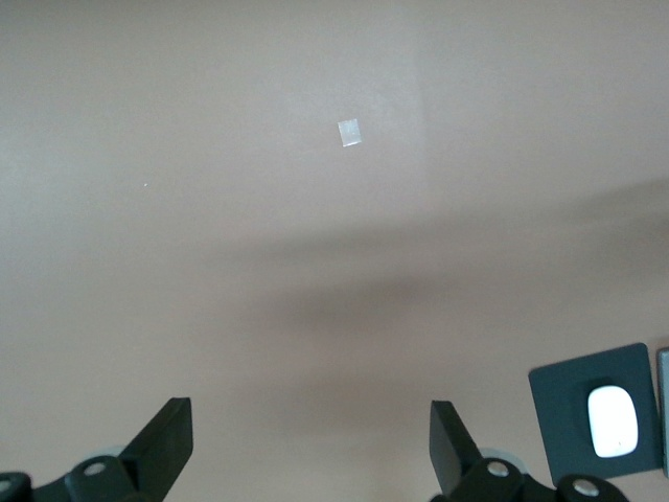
Tell me how far into the scene the white mouse located at (x=613, y=421) sits, measured from the camera. A rough figure will do.
Approx. 0.56 m.
Using depth, how far is the spot at (x=539, y=430) from the spot at (x=568, y=213)? A rough figure will do.
Approx. 0.32 m.
I want to know how far the spot at (x=108, y=425) is from the camera. A rough figure will do.
Approx. 0.62 m.
Is it the case that the spot at (x=232, y=427) is closer to the camera than the spot at (x=568, y=213)? Yes or no?
No.
Camera distance of the spot at (x=85, y=143)? A rough figure will do.
Approx. 0.53 m.
Camera distance of the spot at (x=175, y=301)? A rough figure will do.
Approx. 0.57 m.
